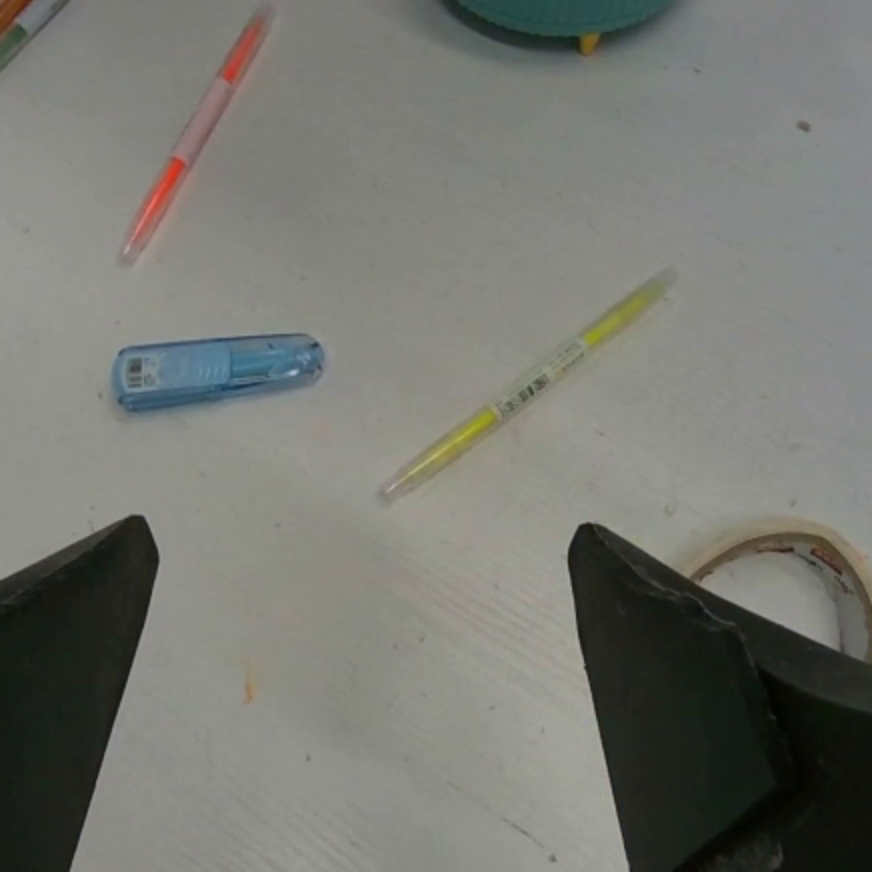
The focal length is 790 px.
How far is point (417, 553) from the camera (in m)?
0.300
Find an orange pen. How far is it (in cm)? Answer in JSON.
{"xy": [217, 99], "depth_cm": 37.0}
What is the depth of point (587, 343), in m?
0.321
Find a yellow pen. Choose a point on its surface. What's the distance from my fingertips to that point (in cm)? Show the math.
Where the fingertips would meet: pixel (359, 543), depth ≈ 14.9 cm
Yellow pen: pixel (635, 305), depth ≈ 32.7 cm
Forward = object depth − fingertip depth = 32.7 − 14.9 = 17.8 cm
Right of the fingertips ≈ 10.8 cm
Down from the fingertips ≈ -7.9 cm
Distance = √(forward² + right² + down²) = √(17.8² + 10.8² + (-7.9)²) = 22.3 cm
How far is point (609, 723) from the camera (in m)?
0.126
